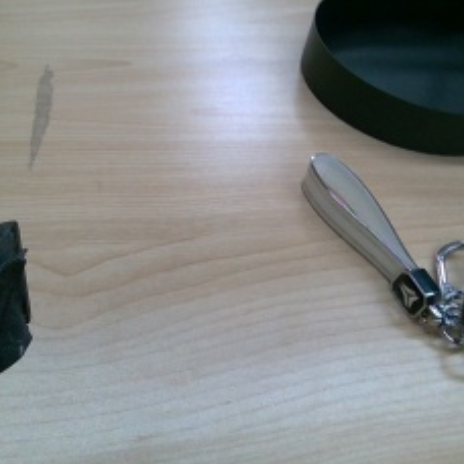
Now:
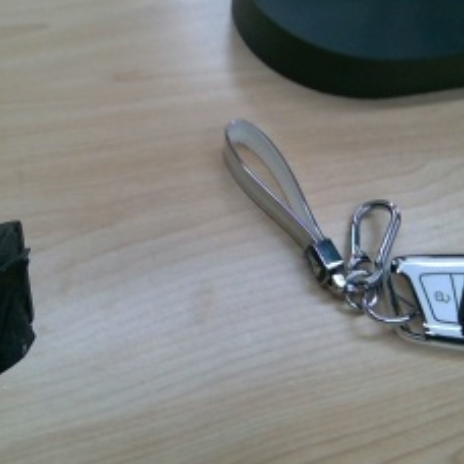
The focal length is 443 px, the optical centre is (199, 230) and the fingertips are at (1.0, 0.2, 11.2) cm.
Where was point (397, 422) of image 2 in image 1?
out of view
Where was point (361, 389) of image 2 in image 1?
out of view
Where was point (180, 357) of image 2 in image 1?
[268, 379]
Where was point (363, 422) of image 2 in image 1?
out of view
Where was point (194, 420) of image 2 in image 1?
[286, 449]
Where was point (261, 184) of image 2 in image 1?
[350, 211]
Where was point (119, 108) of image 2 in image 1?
[197, 137]
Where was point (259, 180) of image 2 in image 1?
[348, 207]
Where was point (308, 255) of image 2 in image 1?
[399, 285]
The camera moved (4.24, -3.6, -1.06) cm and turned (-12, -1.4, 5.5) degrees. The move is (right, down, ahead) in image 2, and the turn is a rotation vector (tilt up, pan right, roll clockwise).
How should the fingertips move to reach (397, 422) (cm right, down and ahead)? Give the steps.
In image 1: out of view, so can't triangulate
Depth by eye ≈ 17.7 cm
Right of the camera = (x - centre x) × depth / focal length = (397 - 199) × 17.7 / 443 = 7.9 cm
Down from the camera = (y - centre y) × depth / focal length = (422 - 230) × 17.7 / 443 = 7.7 cm
Offset = (right, down, depth) - fingertips = (7.9, 7.7, 17.7) - (1.0, 0.2, 11.2) = (6.9, 7.5, 6.5) cm
Would the fingertips close on that exact spot? no
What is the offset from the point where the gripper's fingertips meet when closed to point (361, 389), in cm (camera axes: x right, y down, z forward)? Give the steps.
In image 1: out of view, so can't triangulate
Depth by eye ≈ 18.2 cm
Right of the camera = (x - centre x) × depth / focal length = (361 - 199) × 18.2 / 443 = 6.7 cm
Down from the camera = (y - centre y) × depth / focal length = (389 - 230) × 18.2 / 443 = 6.5 cm
Offset = (right, down, depth) - fingertips = (6.7, 6.5, 18.2) - (1.0, 0.2, 11.2) = (5.7, 6.3, 7.0) cm
Would the fingertips close on that exact spot? no
